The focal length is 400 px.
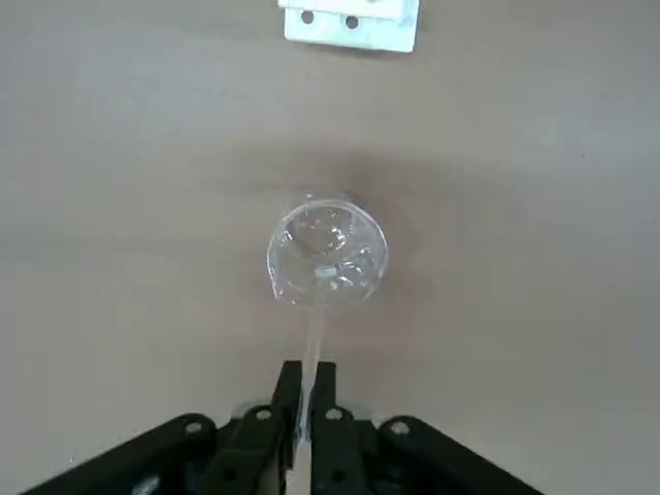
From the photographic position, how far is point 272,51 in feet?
1.021

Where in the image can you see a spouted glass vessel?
(328, 253)

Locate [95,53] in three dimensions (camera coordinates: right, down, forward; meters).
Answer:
(-0.181, -0.153, 0.303)

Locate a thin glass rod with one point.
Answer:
(311, 330)

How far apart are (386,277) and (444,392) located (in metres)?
0.148

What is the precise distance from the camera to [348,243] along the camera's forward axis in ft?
1.001

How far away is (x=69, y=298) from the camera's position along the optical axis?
0.360 meters

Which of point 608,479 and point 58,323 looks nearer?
point 58,323

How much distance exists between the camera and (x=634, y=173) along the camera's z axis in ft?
1.187

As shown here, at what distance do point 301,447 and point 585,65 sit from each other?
0.437 m

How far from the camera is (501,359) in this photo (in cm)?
41.2

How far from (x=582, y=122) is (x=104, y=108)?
0.399 metres

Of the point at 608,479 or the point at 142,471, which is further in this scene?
the point at 608,479

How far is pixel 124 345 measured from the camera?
37.8 centimetres

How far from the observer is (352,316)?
38.5 cm

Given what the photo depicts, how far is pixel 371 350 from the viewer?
39.8cm

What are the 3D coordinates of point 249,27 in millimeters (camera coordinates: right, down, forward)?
(-64, -174, 305)

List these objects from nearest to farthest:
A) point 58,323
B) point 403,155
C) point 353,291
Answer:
point 353,291 < point 403,155 < point 58,323

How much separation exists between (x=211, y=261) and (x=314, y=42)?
0.201 m
